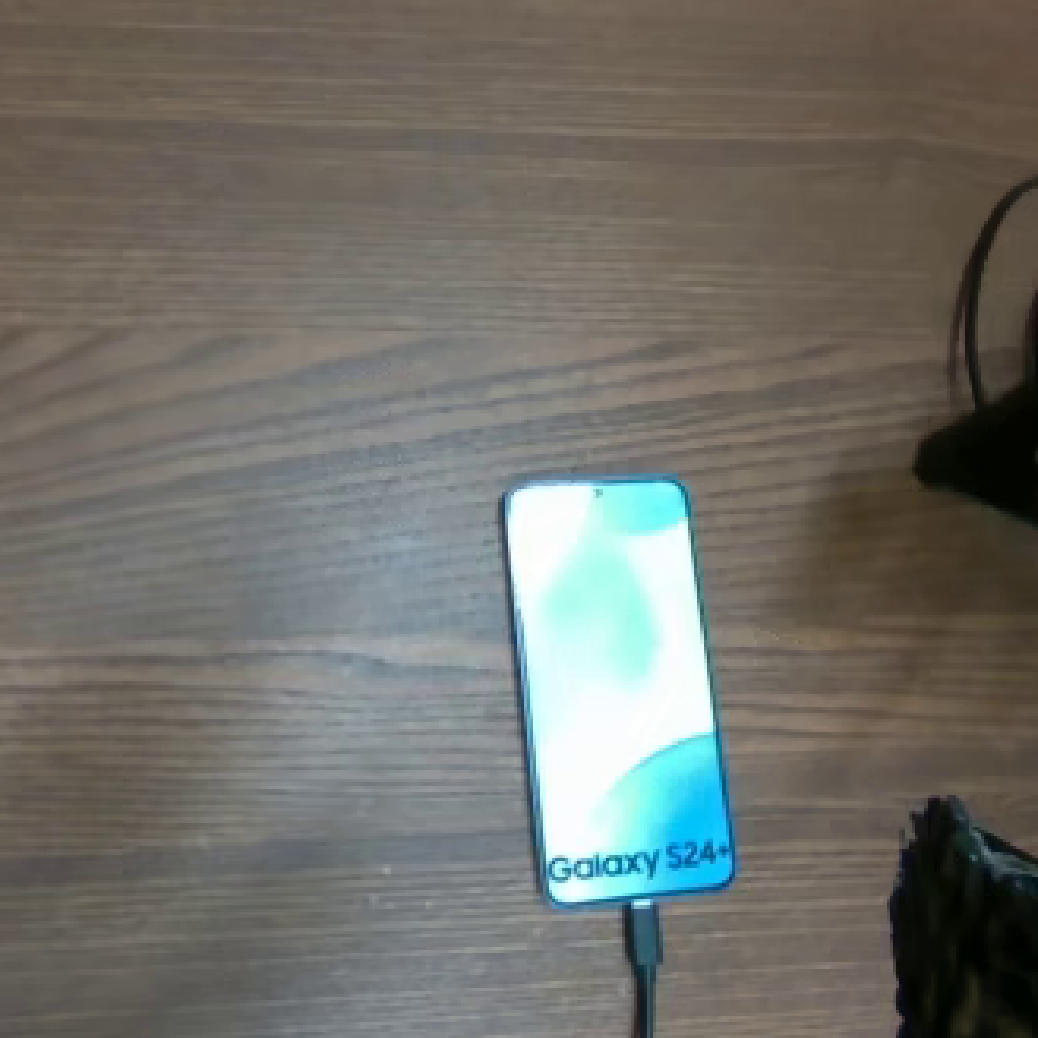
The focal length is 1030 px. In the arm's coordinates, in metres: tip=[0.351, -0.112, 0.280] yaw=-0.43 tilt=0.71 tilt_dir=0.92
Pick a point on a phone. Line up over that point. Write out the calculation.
Phone: pixel (632, 821)
Spot straight below the gripper: (277, 777)
Error right in the picture ≈ 0.131 m
Error up in the picture ≈ -0.015 m
Picture right, in the arm's axes = (cos(yaw), sin(yaw)) = (cos(-0.43), sin(-0.43)) = (0.909, -0.417)
Picture up, in the arm's axes = (-sin(yaw), cos(yaw)) = (0.417, 0.909)
Move = error right · picture right + error up · picture up = 0.131 · (0.909, -0.417) + (-0.015) · (0.417, 0.909) = (0.113, -0.068) m
Target = tip + move = (0.351, -0.112) + (0.113, -0.068) = (0.464, -0.180) m
Distance to move = √(0.113² + (-0.068)²) = 0.132 m
Already lined up (within 0.02 m)? 0.132 ≥ 0.02, so no
